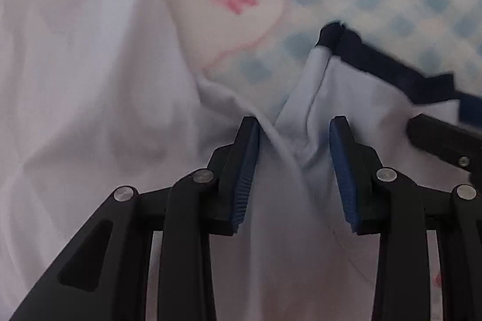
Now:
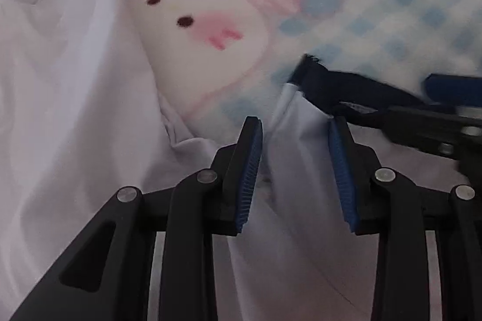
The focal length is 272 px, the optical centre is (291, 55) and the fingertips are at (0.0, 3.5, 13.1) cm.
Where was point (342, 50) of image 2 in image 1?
[352, 21]
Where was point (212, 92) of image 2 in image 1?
[228, 50]
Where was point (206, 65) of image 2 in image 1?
[223, 26]
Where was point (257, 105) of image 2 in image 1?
[272, 67]
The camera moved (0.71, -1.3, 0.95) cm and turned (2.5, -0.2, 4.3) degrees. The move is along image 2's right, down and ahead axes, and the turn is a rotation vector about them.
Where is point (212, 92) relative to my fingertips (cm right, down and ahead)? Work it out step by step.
Same point in image 1: (228, 50)
Lens distortion: too large to triangulate
Estimated depth ~ 14.1 cm
Right of the camera ~ -4.3 cm
Down from the camera ~ 2.0 cm
Offset = (right, down, depth) - fingertips = (-4.3, 2.0, 14.1) - (0.0, 3.5, 13.1) = (-4.3, -1.5, 1.0) cm
Between the fingers? maybe
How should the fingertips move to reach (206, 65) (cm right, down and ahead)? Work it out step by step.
Same point in image 1: (223, 26)
Lens distortion: small
Without the rotation = (223, 26) rotated by (-2.5, 0.2, -4.3) degrees = (223, 43)
Parallax in y = 43 - 65 = -22 px
Pixels from centre = 43 - 55 = -12 px
Depth = (focal length * move down - pixels from centre * move ahead) / parallax = (272 * (-1.3) - (-12) * 0.95) / (-22) = (-353.6 - (-11.4)) / (-22) = -342.2 / (-22) = 15.6 cm
Right of the camera = (x - centre x) * depth / focal length = (206 - 291) * 15.6 / 272 = -4.9 cm
Down from the camera = (y - centre y) * depth / focal length = (65 - 55) * 15.6 / 272 = 0.6 cm
Offset = (right, down, depth) - fingertips = (-4.9, 0.6, 15.6) - (0.0, 3.5, 13.1) = (-4.9, -2.9, 2.5) cm
Between the fingers? no
